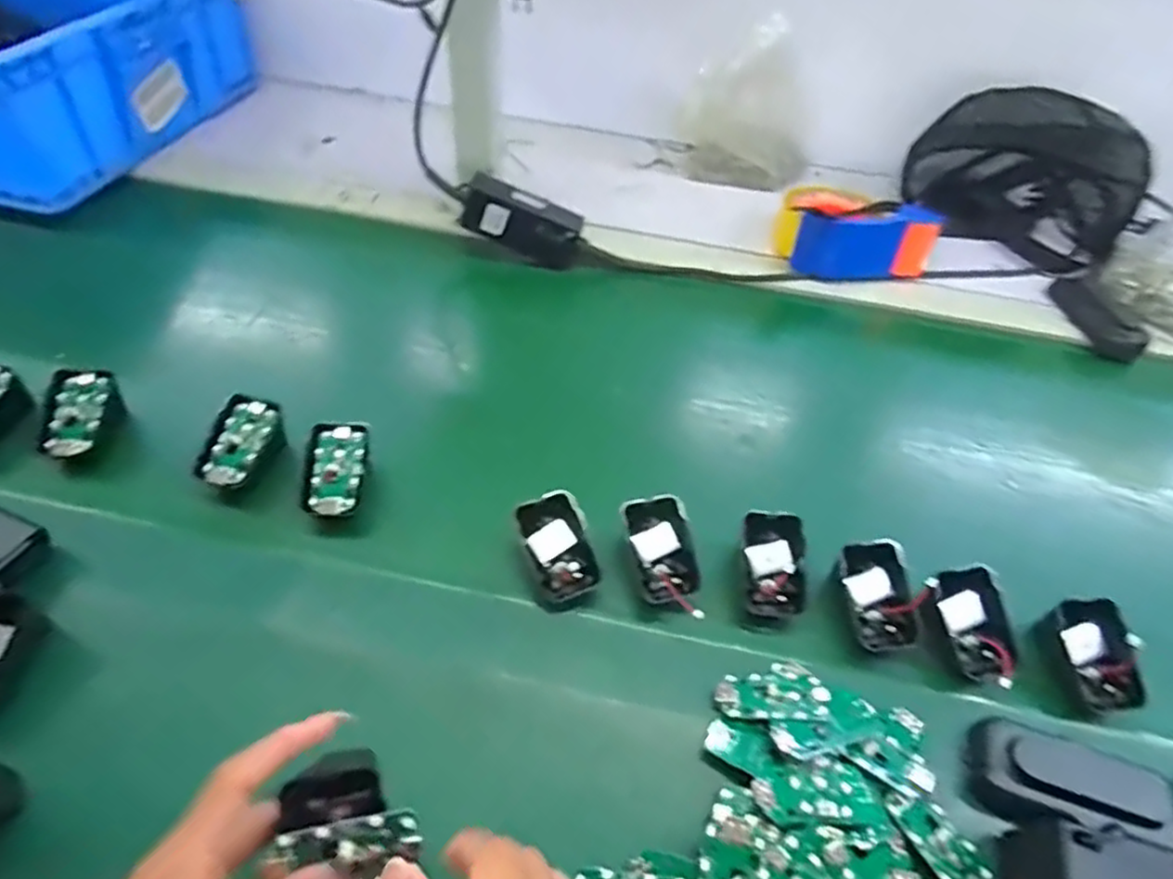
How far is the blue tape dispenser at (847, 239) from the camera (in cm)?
72.5
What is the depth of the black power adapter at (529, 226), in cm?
68.0
